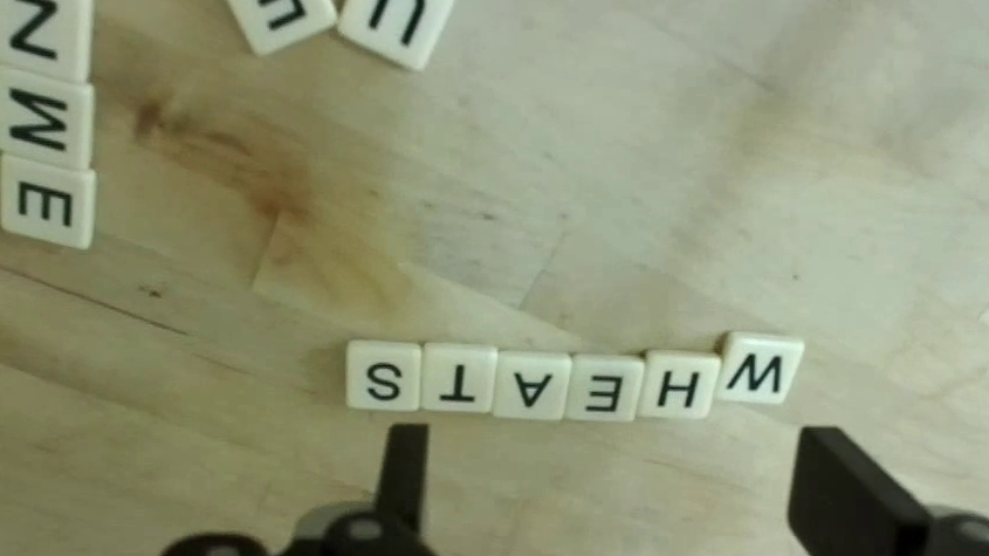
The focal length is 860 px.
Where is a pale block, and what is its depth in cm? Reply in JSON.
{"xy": [534, 375], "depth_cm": 21.7}
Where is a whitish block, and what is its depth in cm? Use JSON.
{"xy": [383, 363], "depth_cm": 21.4}
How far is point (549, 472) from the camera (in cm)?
23.9
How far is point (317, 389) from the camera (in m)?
0.222
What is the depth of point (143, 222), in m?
0.195
